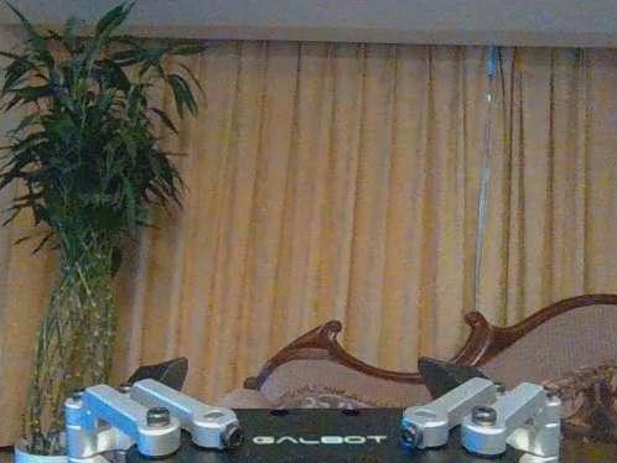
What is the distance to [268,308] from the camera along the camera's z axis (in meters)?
2.509

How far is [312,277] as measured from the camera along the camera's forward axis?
251.3cm

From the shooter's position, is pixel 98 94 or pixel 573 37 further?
pixel 573 37

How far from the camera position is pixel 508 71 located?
2634mm

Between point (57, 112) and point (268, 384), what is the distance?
135.0 centimetres

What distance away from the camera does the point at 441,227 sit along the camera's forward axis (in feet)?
8.213

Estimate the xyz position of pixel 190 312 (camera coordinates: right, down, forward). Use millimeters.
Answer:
(-625, 429, 2519)

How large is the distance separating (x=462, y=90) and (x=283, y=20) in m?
0.989

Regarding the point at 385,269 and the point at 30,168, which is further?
the point at 385,269

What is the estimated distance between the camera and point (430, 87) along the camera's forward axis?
2617mm

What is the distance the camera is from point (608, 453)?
702 millimetres

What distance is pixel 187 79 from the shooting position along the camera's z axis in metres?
2.662

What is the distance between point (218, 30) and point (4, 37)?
1142 millimetres

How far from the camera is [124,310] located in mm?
2488

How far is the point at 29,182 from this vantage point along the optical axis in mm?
1916

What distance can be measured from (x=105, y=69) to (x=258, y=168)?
88.5 centimetres

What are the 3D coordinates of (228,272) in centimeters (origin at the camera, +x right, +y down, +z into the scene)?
(-42.2, 22.0, 253.7)

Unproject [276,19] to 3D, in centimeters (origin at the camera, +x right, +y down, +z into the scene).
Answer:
(-15.6, -102.0, 237.8)

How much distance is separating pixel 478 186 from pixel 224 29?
151.8 cm

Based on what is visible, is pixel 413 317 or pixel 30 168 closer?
pixel 30 168

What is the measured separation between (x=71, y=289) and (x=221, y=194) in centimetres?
96.8
